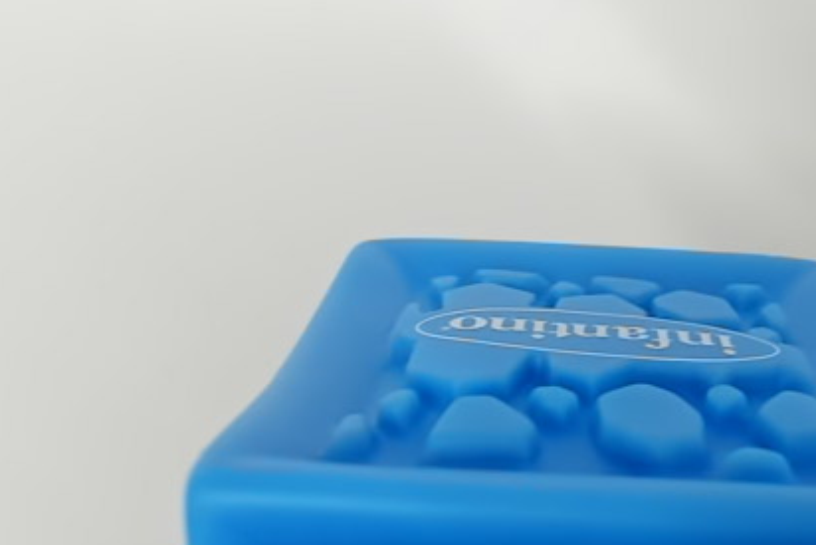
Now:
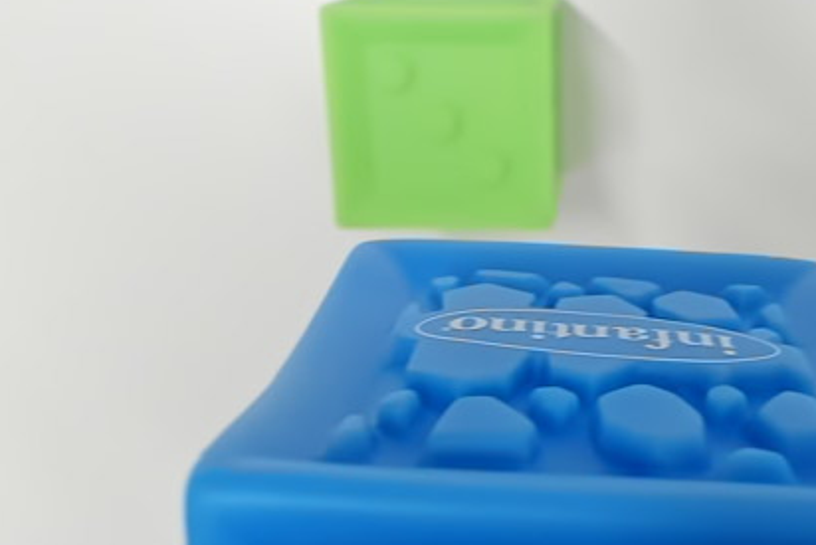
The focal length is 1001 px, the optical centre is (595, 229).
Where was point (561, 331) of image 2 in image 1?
moved
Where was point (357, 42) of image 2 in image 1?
out of view
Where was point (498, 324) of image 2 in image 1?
moved
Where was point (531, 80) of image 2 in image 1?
out of view
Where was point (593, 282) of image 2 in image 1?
moved
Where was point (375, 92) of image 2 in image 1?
out of view
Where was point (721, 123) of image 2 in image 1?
out of view
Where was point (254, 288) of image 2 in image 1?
out of view
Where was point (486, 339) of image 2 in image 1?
moved
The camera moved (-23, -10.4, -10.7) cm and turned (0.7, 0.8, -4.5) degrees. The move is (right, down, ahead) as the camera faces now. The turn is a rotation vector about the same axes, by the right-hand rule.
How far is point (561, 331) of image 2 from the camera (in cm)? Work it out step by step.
Same point in image 1: it moved, so can't triangulate
Depth ≈ 9.1 cm
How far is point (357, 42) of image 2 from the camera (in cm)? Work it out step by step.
Same point in image 1: out of view, so can't triangulate
Depth ≈ 23.4 cm
